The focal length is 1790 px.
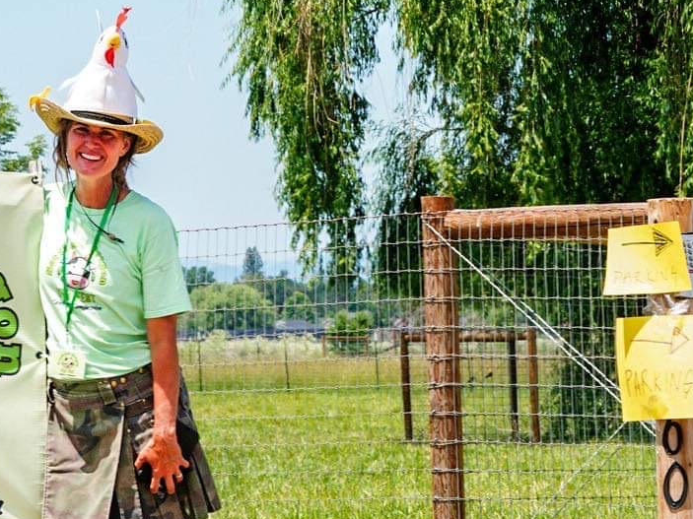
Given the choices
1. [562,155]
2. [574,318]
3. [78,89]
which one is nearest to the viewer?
[78,89]

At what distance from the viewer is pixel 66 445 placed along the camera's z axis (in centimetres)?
560

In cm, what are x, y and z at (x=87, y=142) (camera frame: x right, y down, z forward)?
(-77, -35, 550)

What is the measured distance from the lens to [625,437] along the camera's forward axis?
11.2m

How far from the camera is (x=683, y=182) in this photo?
649 inches

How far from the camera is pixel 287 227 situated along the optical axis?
25.2ft

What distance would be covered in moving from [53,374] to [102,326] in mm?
227

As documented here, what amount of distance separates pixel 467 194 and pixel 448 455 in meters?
10.4

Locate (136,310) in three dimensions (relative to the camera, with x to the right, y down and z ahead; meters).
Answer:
(-0.62, 0.15, 5.46)

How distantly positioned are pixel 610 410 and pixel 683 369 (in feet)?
14.0

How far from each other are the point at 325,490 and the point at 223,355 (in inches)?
125

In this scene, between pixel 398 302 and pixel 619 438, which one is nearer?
pixel 398 302

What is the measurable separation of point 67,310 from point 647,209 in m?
2.29

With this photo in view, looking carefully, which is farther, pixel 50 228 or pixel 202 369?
pixel 202 369

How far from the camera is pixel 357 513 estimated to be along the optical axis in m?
10.4

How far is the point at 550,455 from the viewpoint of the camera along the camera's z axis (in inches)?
338

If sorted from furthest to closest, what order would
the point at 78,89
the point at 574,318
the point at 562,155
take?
1. the point at 562,155
2. the point at 574,318
3. the point at 78,89

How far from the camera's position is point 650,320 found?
5.45 m

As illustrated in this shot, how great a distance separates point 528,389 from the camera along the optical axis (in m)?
8.28

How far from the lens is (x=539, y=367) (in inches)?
339

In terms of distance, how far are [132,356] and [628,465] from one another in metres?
6.20

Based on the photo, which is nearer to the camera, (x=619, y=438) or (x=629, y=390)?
(x=629, y=390)

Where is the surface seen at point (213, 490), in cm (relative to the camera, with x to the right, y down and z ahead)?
(-40, 70, 553)
